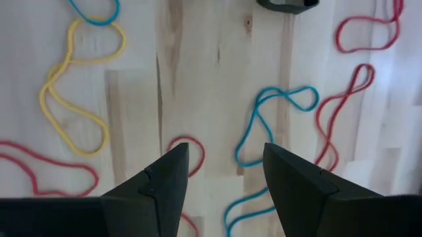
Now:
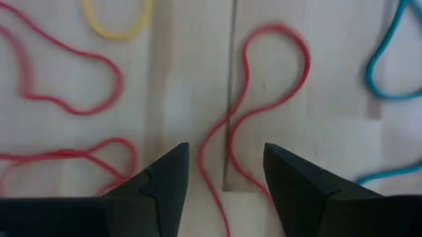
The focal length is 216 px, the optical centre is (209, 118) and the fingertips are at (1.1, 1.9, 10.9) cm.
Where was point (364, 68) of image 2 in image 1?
[234, 151]
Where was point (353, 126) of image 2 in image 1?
[229, 180]
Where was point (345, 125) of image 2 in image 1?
[225, 180]
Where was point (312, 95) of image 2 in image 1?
[208, 168]
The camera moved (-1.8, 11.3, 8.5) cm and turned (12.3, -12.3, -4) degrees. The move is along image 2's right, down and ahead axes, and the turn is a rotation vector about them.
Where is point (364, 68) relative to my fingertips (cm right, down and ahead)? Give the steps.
In image 1: (234, 151)
Lens distortion: small
Without the rotation = (234, 151) rotated by (-12.3, 12.3, 4) degrees = (282, 208)
Disparity in y = 208 - 68 = 140 px
Pixels from centre = 208 - 118 = 90 px
Depth = (focal length · move down - pixels from centre · move ahead) / disparity = (216 · 11.3 - 90 · 8.5) / 140 = (2440.8 - 765) / 140 = 1675.8 / 140 = 12.0 cm
Right of the camera ≈ 8.7 cm
Down from the camera ≈ -2.9 cm
Offset = (right, down, depth) - fingertips = (8.7, -2.9, 12.0) - (1.1, 1.9, 10.9) = (7.6, -4.8, 1.1) cm
Would closing now pinch that exact spot? no
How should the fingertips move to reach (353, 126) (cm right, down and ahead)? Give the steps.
In image 1: (229, 180)
Lens distortion: small
Without the rotation = (229, 180) rotated by (-12.3, 12.3, 4) degrees = (275, 242)
Disparity in y = 242 - 126 = 116 px
Pixels from centre = 242 - 118 = 124 px
Depth = (focal length · move down - pixels from centre · move ahead) / disparity = (216 · 11.3 - 124 · 8.5) / 116 = (2440.8 - 1054) / 116 = 1386.8 / 116 = 12.0 cm
Right of the camera = (x - centre x) · depth / focal length = (353 - 209) · 12.0 / 216 = 8.0 cm
Down from the camera = (y - centre y) · depth / focal length = (126 - 118) · 12.0 / 216 = 0.4 cm
Offset = (right, down, depth) - fingertips = (8.0, 0.4, 12.0) - (1.1, 1.9, 10.9) = (6.9, -1.5, 1.1) cm
Would closing now pinch that exact spot? no
